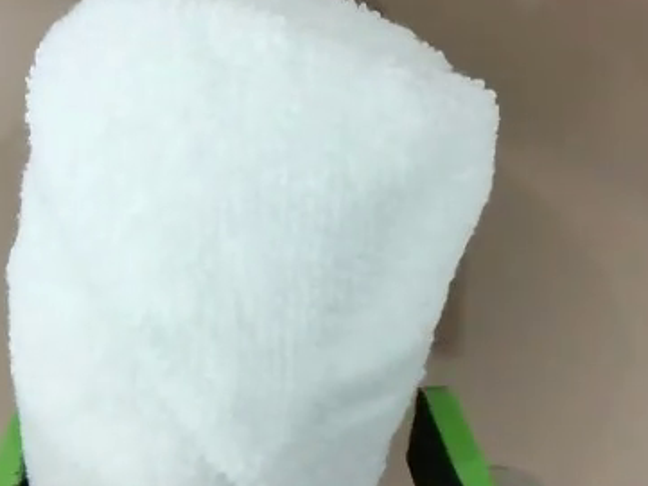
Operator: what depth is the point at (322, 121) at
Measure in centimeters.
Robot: 8.3
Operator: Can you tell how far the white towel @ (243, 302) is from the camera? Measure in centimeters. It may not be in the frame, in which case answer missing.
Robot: 8.7
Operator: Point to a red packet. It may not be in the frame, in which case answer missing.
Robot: missing
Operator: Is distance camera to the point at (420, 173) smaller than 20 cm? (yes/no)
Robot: yes
